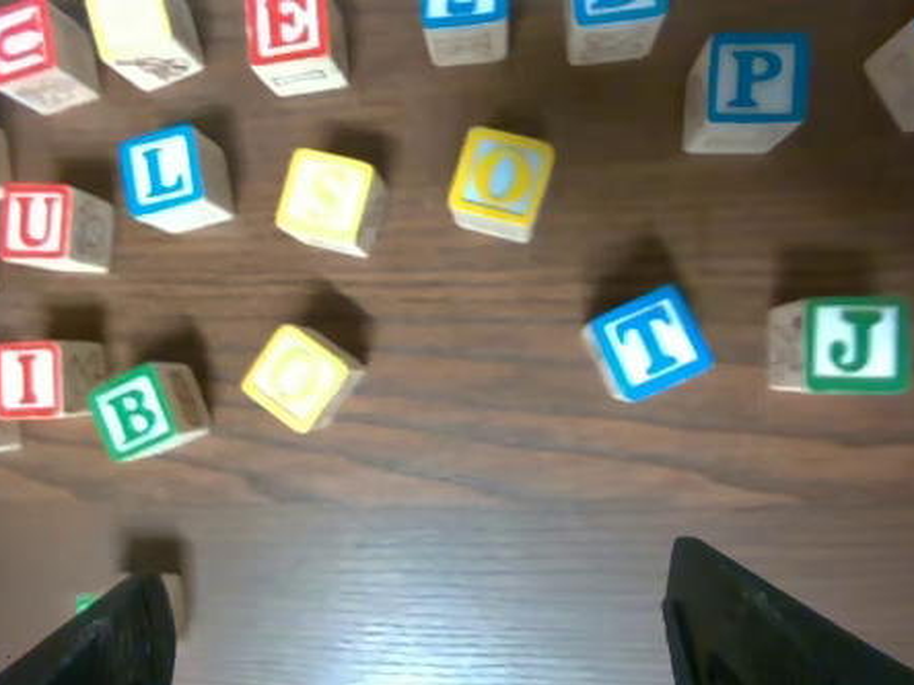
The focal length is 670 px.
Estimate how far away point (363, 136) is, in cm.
26.7
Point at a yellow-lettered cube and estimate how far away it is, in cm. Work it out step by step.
Position in the image: (503, 171)
Edges: (455, 173), (544, 195)
Apparent size = √((544 − 455)² + (195 − 173)²) = 92 px
Physical size ≈ 3.2 cm
Distance from the camera = focal length × physical size / apparent size = 670 × 3.2 / 92 = 23.3 cm
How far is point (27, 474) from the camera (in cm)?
29.2
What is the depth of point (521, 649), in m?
0.25
